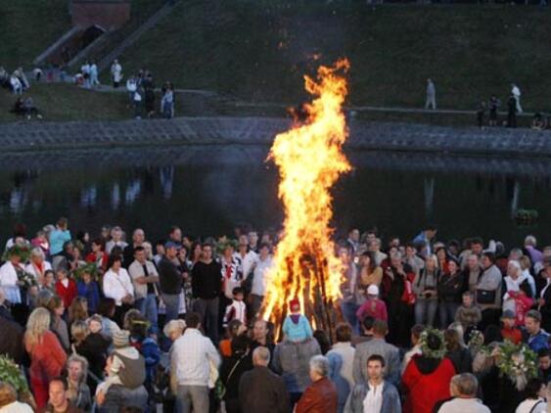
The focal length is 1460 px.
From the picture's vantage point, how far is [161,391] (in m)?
17.5

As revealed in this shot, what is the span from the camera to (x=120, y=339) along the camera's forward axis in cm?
1574

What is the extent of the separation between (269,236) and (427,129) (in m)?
34.1

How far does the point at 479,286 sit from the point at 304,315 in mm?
3829

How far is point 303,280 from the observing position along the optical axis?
19.8 m

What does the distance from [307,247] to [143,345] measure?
3.86 meters

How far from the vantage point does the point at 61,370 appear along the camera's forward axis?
16.4 m

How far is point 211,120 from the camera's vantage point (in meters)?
60.1

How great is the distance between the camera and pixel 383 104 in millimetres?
62012

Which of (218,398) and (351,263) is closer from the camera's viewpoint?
(218,398)

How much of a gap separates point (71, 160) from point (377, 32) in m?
19.9

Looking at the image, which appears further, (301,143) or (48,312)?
(301,143)

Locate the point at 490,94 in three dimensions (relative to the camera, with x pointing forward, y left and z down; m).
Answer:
(61.52, -9.08, -4.72)

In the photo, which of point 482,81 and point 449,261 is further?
point 482,81

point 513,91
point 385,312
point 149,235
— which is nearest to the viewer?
point 385,312

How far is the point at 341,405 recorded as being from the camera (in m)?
17.2

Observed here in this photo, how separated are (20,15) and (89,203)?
115 ft

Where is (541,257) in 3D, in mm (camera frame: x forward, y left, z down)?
(24528, -4475, 864)

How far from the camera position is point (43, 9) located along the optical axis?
76116mm

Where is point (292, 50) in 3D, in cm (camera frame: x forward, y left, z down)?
(6668, -76, -713)

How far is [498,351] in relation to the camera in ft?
53.6

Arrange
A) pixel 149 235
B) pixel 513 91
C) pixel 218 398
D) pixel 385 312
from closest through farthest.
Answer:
pixel 218 398 < pixel 385 312 < pixel 149 235 < pixel 513 91

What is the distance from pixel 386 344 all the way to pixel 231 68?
167ft
